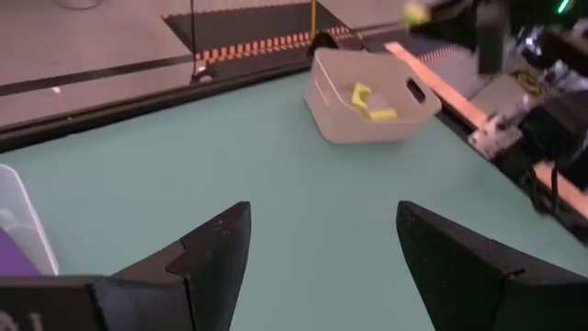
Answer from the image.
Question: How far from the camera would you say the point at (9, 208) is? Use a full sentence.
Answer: The depth of the point at (9, 208) is 256 mm.

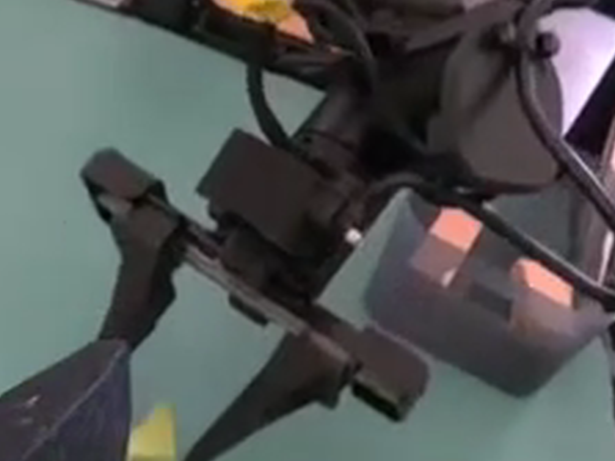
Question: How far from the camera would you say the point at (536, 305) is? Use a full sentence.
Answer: The depth of the point at (536, 305) is 552 mm.

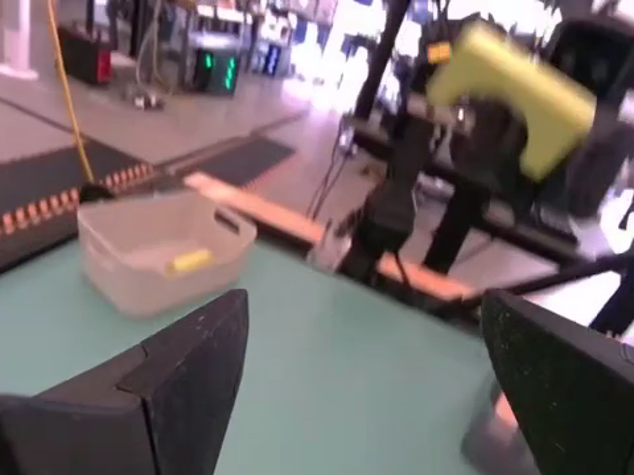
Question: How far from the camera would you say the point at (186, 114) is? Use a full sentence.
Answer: The depth of the point at (186, 114) is 3840 mm.

